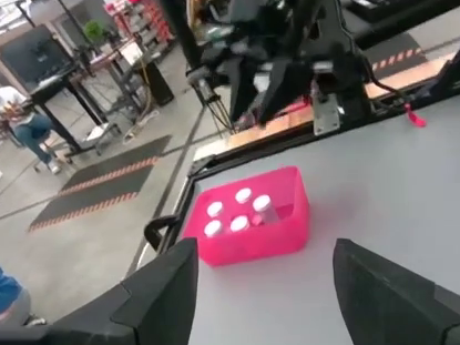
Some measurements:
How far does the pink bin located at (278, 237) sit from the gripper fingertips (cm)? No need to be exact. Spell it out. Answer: thirty-nine centimetres
